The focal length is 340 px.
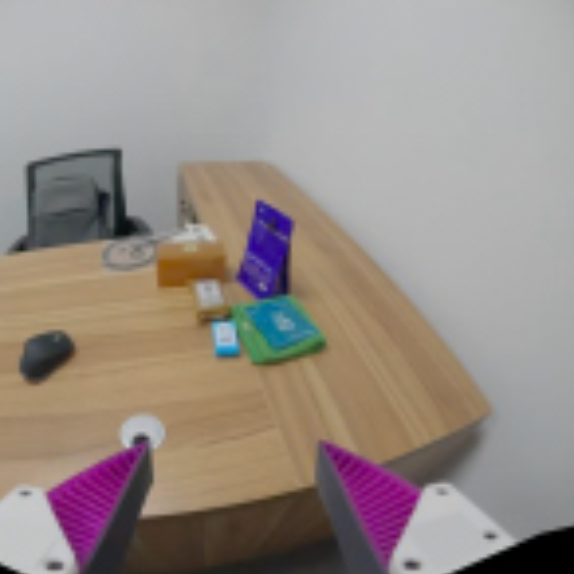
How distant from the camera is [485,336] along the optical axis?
0.700 m

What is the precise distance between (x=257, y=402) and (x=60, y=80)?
1.901 m

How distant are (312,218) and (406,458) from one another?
0.872 meters

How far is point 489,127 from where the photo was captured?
0.597 m

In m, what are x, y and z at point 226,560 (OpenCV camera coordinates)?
(-0.148, 0.792, 0.757)

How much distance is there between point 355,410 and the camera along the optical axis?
0.559m

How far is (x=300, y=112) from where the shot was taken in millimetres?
1389

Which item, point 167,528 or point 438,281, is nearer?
point 167,528

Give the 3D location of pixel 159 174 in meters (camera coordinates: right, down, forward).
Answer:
(-0.730, -0.680, 1.864)

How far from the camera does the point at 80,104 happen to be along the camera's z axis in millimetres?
1427

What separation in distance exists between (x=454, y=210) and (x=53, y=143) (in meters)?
1.944

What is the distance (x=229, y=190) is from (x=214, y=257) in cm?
65.7

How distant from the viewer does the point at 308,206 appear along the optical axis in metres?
1.294

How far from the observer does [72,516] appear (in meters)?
0.075

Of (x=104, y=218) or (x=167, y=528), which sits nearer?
(x=167, y=528)

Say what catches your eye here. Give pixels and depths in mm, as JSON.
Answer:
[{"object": "teal book", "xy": [285, 336], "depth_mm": 630}, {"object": "cardboard box", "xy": [186, 265], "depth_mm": 724}, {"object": "wooden desk", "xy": [210, 438], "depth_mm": 465}, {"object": "purple box", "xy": [269, 249], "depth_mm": 718}, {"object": "office chair", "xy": [72, 194], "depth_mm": 1088}]

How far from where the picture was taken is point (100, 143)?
1616mm

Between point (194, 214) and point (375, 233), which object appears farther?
point (194, 214)
